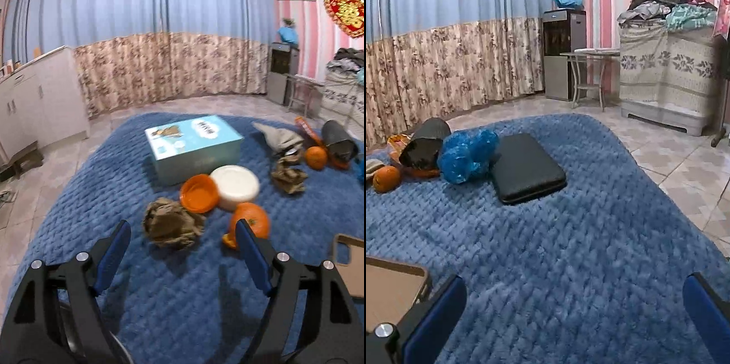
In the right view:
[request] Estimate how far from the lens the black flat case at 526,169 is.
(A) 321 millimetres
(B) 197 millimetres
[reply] (A) 321 millimetres
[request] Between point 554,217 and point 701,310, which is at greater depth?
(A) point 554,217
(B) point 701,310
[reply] (A) point 554,217
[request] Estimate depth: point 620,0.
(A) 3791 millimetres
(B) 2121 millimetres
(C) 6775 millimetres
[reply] (B) 2121 millimetres
